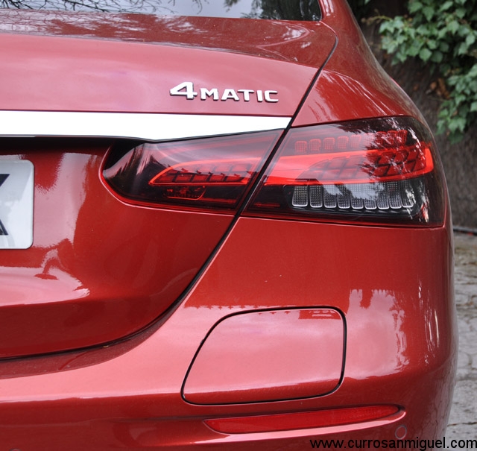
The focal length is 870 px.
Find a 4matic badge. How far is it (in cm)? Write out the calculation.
Pixel: (223, 94)
Endpoints: (169, 90), (276, 97)
Apparent size = sqrt((276 - 169)**2 + (97 - 90)**2) = 107 px
True size ~ 13.8 cm
Distance from the camera = focal length * true size / apparent size = 870 * 13.8 / 107 = 112.2 cm
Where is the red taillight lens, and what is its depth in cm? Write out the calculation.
Pixel: (355, 174)
Endpoints: (262, 178), (440, 171)
Apparent size = sqrt((440 - 262)**2 + (178 - 171)**2) = 178 px
True size ~ 23.4 cm
Distance from the camera = focal length * true size / apparent size = 870 * 23.4 / 178 = 114.4 cm
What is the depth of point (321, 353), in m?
1.124
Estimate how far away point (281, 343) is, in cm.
112.3
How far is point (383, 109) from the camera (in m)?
1.173
